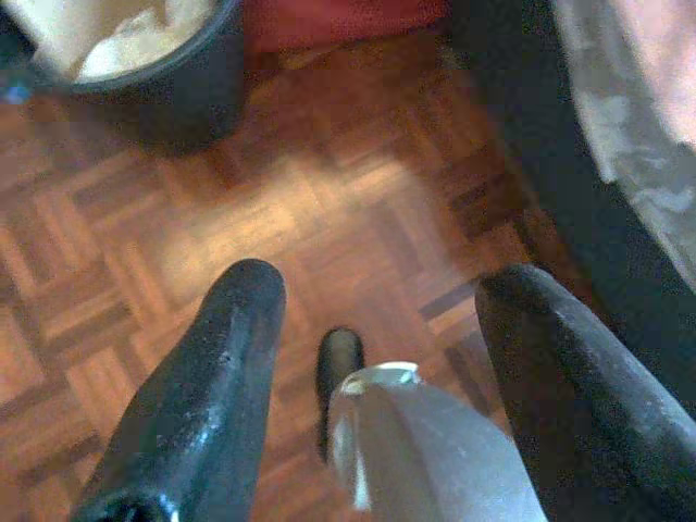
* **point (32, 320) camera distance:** 645 mm
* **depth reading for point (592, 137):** 470 mm
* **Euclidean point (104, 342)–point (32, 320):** 113 mm
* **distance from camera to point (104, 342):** 645 mm
